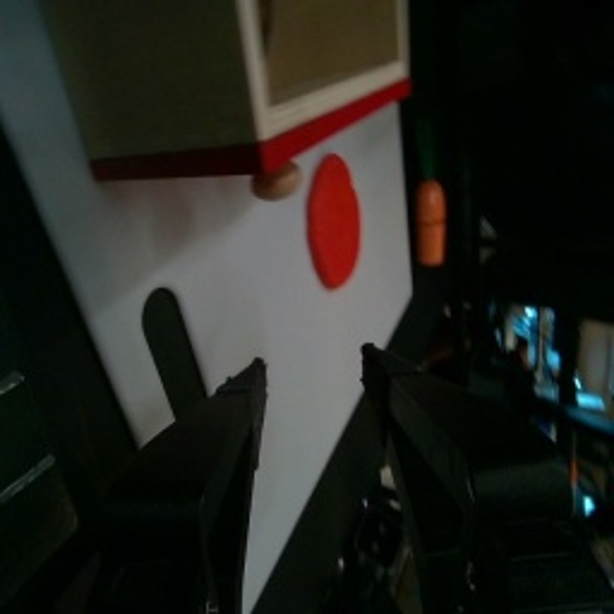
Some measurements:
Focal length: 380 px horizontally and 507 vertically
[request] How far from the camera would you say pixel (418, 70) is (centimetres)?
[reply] 39.0
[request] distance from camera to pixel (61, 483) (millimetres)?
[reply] 128
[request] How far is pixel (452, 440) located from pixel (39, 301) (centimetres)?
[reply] 12.7
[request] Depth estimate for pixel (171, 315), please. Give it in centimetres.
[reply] 16.0
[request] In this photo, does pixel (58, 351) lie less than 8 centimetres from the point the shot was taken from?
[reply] No.
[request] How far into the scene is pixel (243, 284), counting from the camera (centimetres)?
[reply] 19.4
